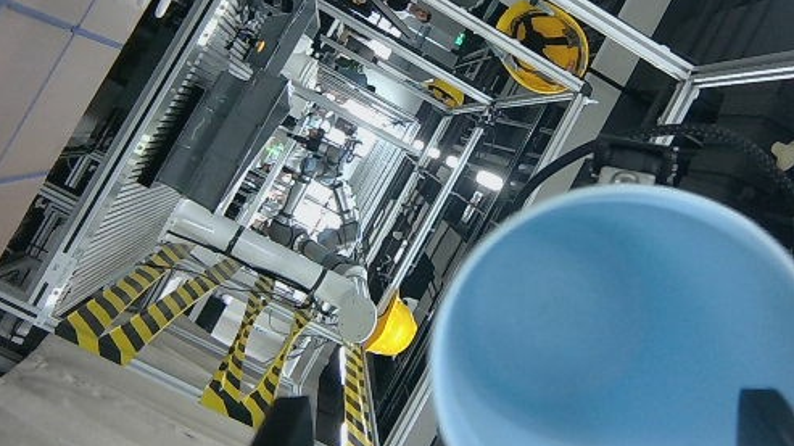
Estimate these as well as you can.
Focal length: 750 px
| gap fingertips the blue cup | 10.8 centimeters |
